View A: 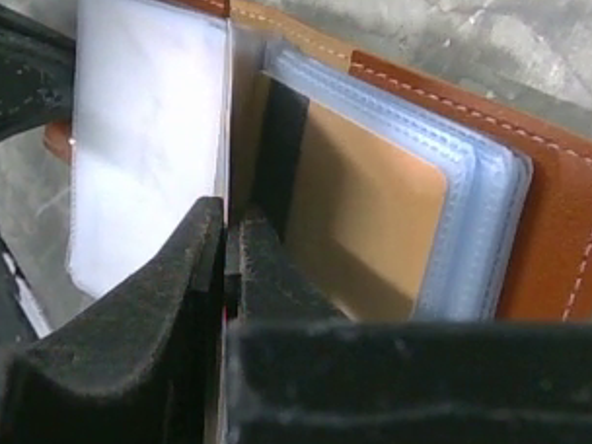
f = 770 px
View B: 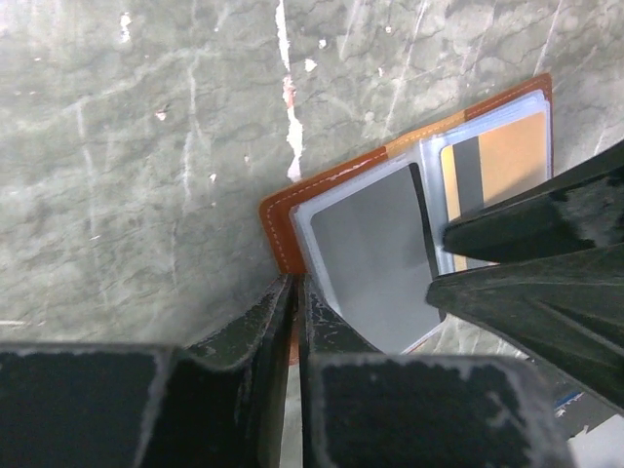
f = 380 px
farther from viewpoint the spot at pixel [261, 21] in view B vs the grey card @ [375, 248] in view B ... grey card @ [375, 248] in view B
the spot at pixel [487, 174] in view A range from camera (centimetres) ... 11.4
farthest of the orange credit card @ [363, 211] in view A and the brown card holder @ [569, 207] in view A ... orange credit card
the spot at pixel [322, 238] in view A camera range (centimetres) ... 14.7
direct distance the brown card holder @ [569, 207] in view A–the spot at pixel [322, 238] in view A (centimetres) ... 5.0
